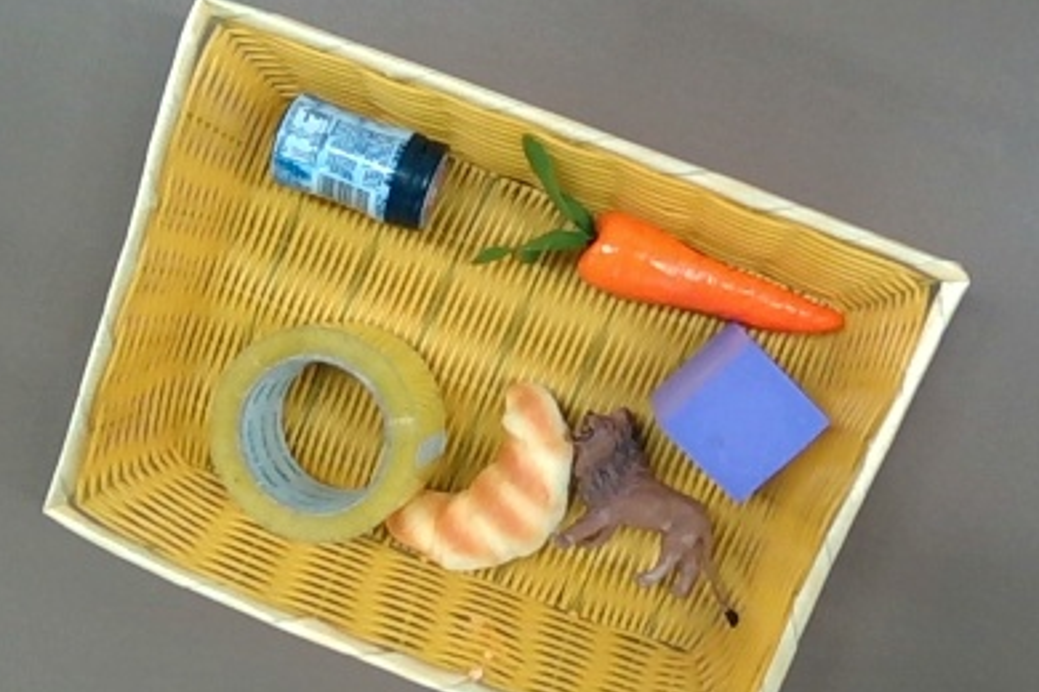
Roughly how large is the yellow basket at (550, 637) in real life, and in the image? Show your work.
Physical size ~ 38.4 cm
Edges: (118, 264), (846, 530)
Size in the image = sqrt((846 - 118)**2 + (530 - 264)**2) = 775 px
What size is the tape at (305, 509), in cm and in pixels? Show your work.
Physical size ~ 11.8 cm
Edges: (211, 433), (443, 433)
Size in the image = 443 - 211 = 232 px
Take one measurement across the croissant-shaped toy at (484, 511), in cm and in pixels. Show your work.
Physical size ~ 10.1 cm
Edges: (437, 563), (565, 423)
Size in the image = sqrt((565 - 437)**2 + (563 - 423)**2) = 190 px
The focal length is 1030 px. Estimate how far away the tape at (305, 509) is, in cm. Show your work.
Distance = focal length * physical size / size in the image = 1030 * 11.8 / 232 = 52.4 cm
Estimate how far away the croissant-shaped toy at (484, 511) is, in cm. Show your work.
Distance = focal length * physical size / size in the image = 1030 * 10.1 / 190 = 54.8 cm
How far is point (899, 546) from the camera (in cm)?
58.1
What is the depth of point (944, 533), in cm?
57.9
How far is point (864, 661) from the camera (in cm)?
59.2
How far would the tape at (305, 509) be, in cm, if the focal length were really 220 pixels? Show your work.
Distance = focal length * physical size / size in the image = 220 * 11.8 / 232 = 11.2 cm
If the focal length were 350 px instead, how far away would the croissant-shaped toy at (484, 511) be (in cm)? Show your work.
Distance = focal length * physical size / size in the image = 350 * 10.1 / 190 = 18.6 cm
